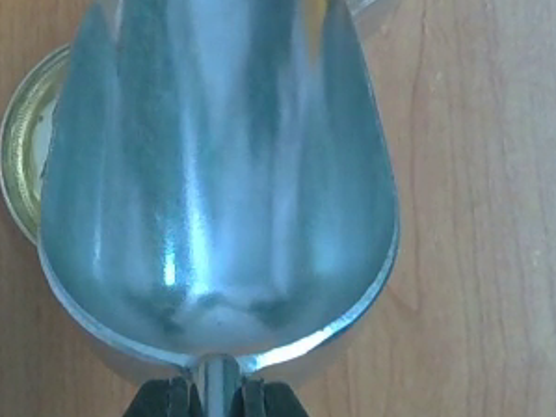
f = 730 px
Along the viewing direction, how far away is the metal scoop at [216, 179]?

roughly 12.0 centimetres

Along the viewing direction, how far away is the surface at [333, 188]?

roughly 12.0 centimetres

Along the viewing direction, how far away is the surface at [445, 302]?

roughly 25.0 centimetres

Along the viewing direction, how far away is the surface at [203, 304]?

roughly 11.3 centimetres

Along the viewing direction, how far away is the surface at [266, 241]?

roughly 11.6 centimetres

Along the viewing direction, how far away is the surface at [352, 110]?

roughly 12.6 centimetres

